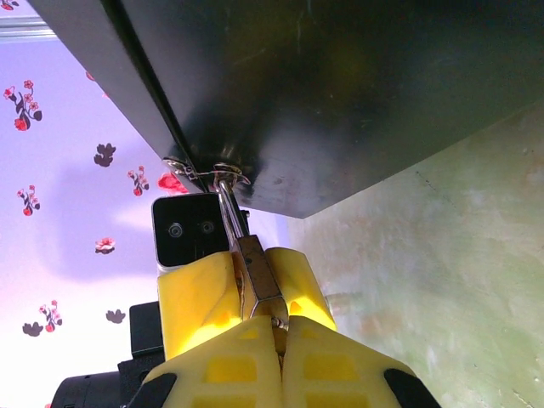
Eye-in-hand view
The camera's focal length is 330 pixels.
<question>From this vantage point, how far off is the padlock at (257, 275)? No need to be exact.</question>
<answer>9 cm</answer>
